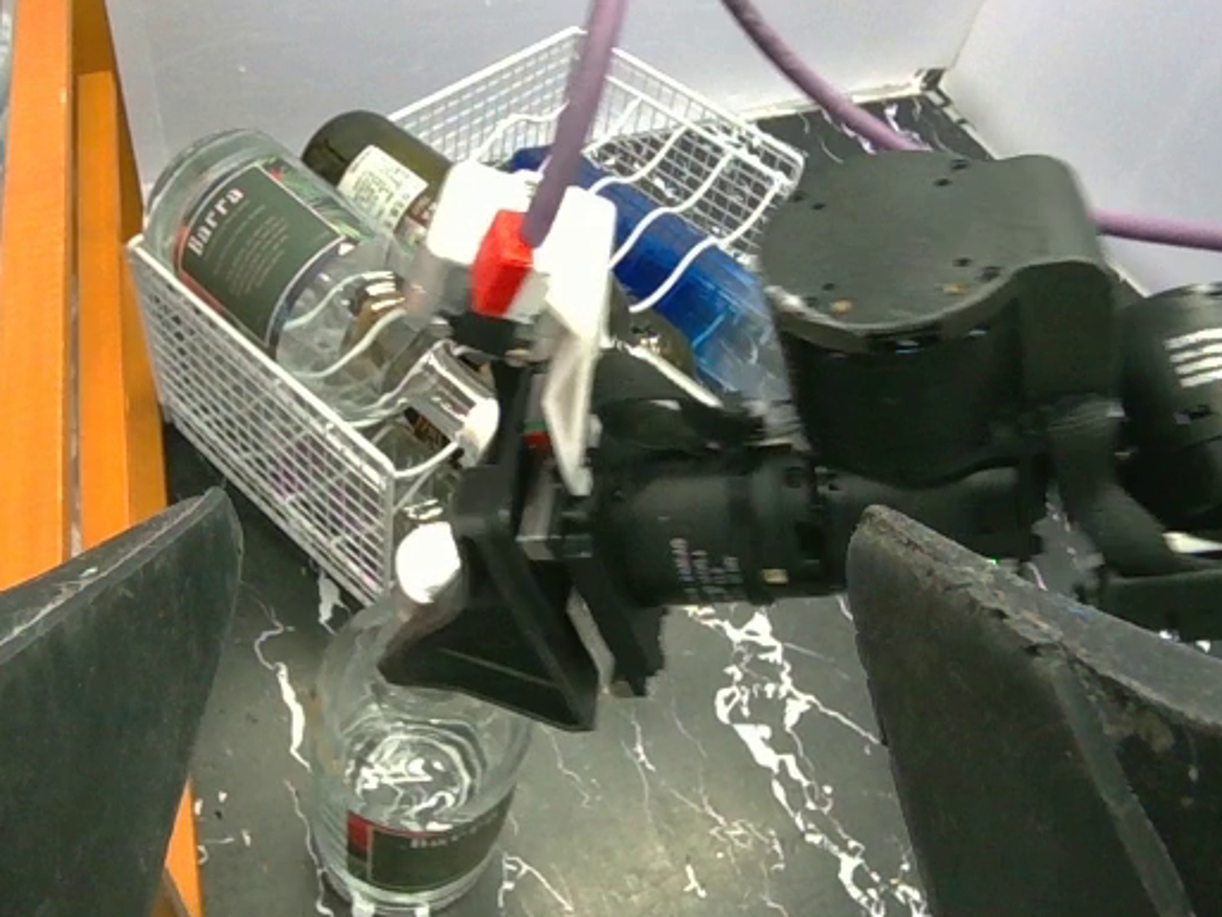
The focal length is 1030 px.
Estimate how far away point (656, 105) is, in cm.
92.6
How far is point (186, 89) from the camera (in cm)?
75.1
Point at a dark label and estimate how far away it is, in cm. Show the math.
Position in the image: (398, 861)
Edge pixels: (350, 856), (494, 839)
Apparent size = √((494 - 350)² + (856 - 839)²) = 145 px
Actual size ≈ 6.1 cm
Depth = focal length × actual size / apparent size = 1030 × 6.1 / 145 = 43.3 cm
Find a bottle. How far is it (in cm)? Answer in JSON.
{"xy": [420, 749], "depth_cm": 38.9}
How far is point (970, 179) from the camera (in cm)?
23.1
